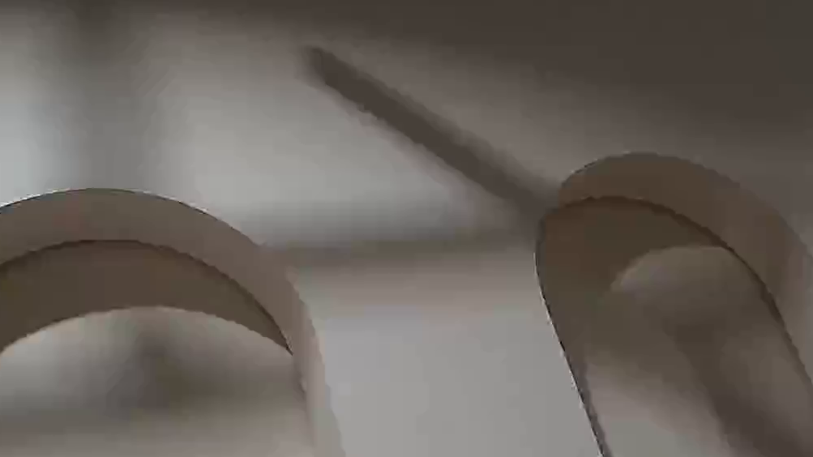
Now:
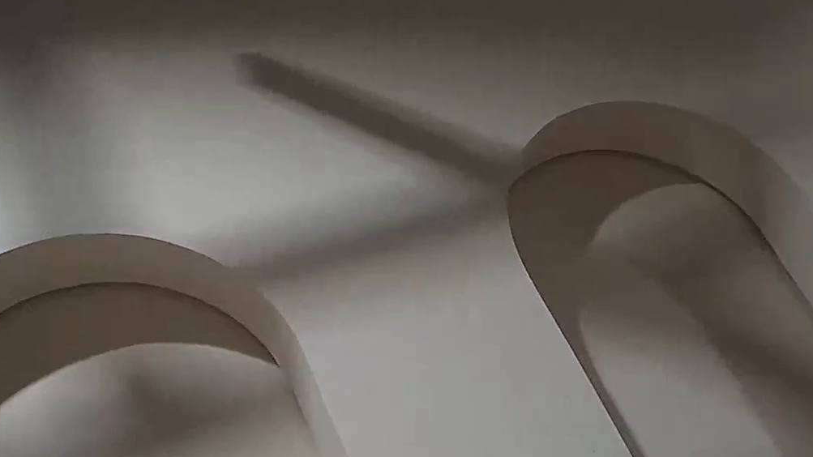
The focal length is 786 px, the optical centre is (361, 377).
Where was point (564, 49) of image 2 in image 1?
[616, 97]
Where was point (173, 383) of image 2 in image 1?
[186, 351]
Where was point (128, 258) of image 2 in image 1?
[164, 223]
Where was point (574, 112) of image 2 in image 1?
[615, 158]
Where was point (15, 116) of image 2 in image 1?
[79, 67]
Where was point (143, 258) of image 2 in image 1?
[179, 224]
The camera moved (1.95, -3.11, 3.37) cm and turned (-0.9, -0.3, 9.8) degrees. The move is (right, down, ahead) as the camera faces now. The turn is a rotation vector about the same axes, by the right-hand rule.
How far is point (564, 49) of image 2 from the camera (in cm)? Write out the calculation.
Match in image 1: (616, 97)
Lens distortion: small
With the camera's turn undone = (616, 97) rotated by (0.9, 0.3, -9.8) degrees = (569, 43)
Parallax in y = 43 - 49 = -6 px, too small to triangulate
Estimated depth ≈ 190.4 cm
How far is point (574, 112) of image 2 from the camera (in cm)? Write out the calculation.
Match in image 1: (615, 158)
Lens distortion: small
With the camera's turn undone = (615, 158) rotated by (0.9, 0.3, -9.8) degrees = (578, 104)
Parallax in y = 104 - 112 = -8 px, too small to triangulate
Estimated depth ≈ 181.6 cm
